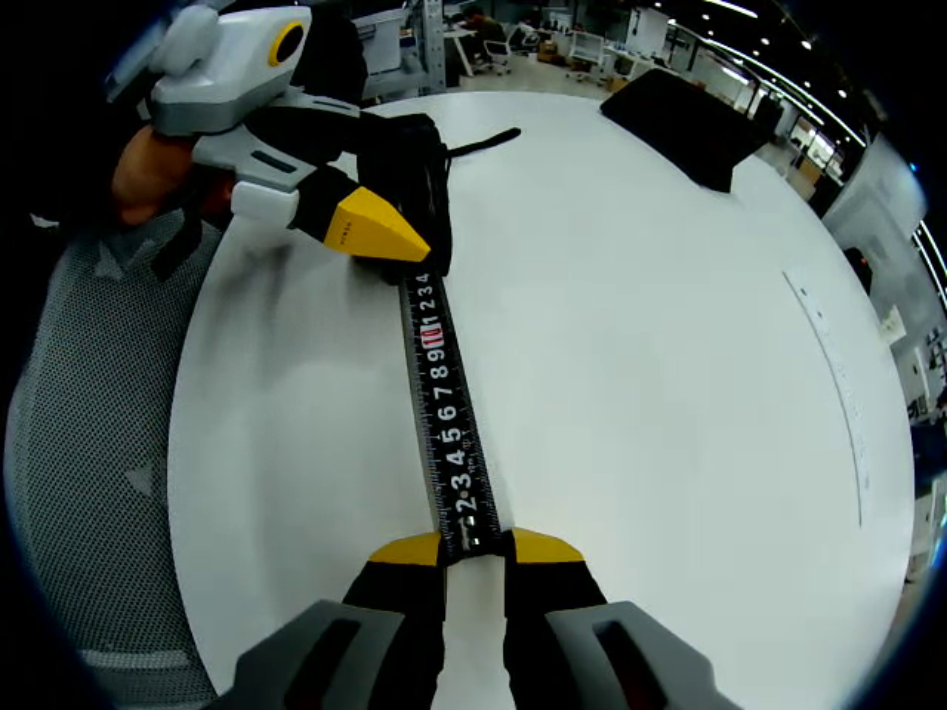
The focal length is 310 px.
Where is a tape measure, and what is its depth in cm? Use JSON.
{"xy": [452, 451], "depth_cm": 11.8}
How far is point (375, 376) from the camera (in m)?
0.15
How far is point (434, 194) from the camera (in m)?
0.15
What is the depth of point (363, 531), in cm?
12.3
